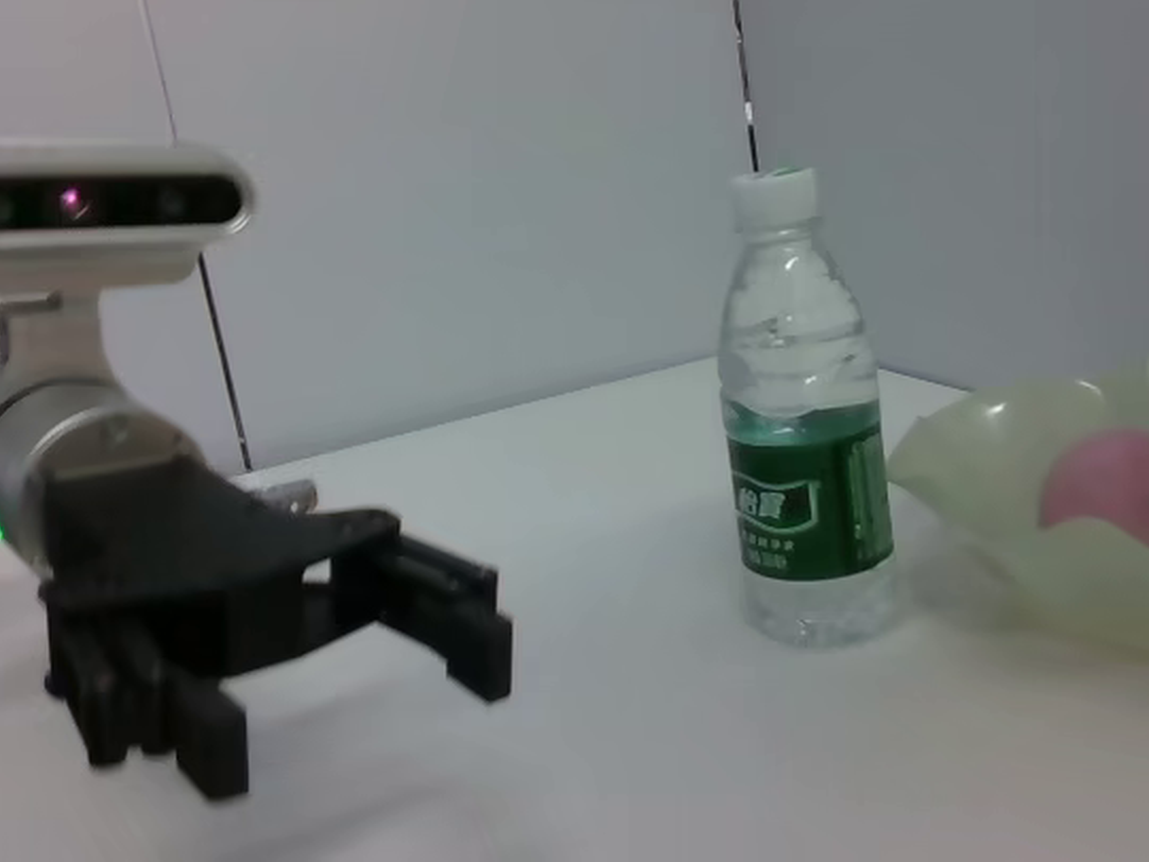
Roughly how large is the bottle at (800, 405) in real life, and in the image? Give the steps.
Actual size ≈ 17.9 cm
Edge pixels: (779, 173), (823, 646)
Size in pixels = √((823 - 779)² + (646 - 173)²) = 475 px
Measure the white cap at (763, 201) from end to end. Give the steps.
Actual size ≈ 3.0 cm
Edge pixels: (735, 206), (816, 193)
Size in pixels = √((816 - 735)² + (206 - 193)²) = 82 px
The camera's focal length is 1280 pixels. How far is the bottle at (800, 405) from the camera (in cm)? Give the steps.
Depth = focal length · actual size / size in pixels = 1280 · 17.9 / 475 = 48.2 cm
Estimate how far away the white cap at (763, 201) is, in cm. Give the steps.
Depth = focal length · actual size / size in pixels = 1280 · 3.0 / 82 = 46.8 cm
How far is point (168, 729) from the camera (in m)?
0.304
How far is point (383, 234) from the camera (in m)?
0.875
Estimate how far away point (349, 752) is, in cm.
46.3
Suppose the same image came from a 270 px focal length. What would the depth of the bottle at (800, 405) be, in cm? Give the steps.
Depth = focal length · actual size / size in pixels = 270 · 17.9 / 475 = 10.2 cm
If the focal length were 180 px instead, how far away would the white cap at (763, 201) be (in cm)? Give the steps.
Depth = focal length · actual size / size in pixels = 180 · 3.0 / 82 = 6.6 cm
